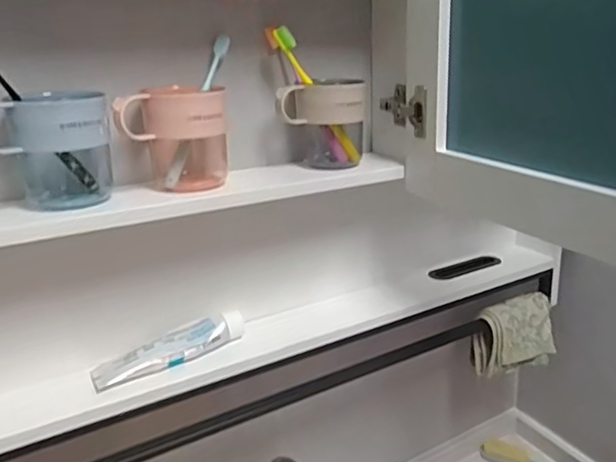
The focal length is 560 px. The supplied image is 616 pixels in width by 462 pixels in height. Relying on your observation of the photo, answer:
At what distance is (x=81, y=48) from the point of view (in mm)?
616

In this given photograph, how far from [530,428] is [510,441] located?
0.043 metres

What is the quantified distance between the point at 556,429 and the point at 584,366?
0.164 metres

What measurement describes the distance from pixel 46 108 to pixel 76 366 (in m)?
0.347

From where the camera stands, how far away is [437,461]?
1.025 m

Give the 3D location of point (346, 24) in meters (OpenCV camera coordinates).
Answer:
(0.051, -0.265, 0.708)

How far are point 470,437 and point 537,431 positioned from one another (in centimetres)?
12.4

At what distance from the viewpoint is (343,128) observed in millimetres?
679

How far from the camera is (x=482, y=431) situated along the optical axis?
1.054 metres

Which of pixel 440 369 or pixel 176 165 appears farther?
pixel 440 369

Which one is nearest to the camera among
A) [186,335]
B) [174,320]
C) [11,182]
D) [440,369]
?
[11,182]

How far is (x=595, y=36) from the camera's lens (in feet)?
1.546

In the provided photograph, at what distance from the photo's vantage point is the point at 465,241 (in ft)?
3.009

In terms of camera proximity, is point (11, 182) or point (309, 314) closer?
point (11, 182)

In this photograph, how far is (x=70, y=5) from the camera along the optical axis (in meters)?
0.595

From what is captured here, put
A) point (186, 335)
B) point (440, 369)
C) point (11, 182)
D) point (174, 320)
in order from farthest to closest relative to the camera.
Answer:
1. point (440, 369)
2. point (174, 320)
3. point (186, 335)
4. point (11, 182)

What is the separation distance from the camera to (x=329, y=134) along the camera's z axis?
680 millimetres

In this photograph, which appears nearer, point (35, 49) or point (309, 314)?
point (35, 49)

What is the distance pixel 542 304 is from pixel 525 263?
0.082 meters

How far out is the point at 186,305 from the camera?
0.794 meters

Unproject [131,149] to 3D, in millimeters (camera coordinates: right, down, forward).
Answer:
(-189, -90, 638)

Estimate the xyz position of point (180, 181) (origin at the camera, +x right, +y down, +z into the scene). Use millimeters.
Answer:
(-134, -55, 625)

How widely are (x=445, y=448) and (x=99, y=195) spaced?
0.778 metres
